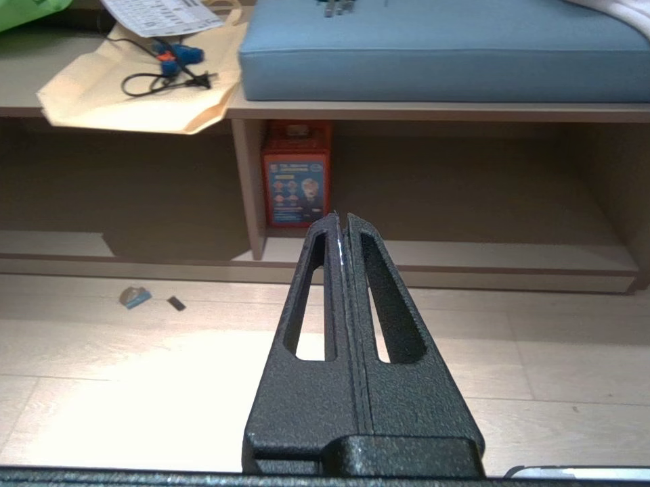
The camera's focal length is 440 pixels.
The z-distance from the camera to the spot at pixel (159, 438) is 73 centimeters.
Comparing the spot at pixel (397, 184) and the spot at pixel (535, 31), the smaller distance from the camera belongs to the spot at pixel (535, 31).
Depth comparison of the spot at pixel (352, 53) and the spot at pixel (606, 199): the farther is the spot at pixel (606, 199).
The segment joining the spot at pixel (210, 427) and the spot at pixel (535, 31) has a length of 81 centimeters.
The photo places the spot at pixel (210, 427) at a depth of 75 centimeters.
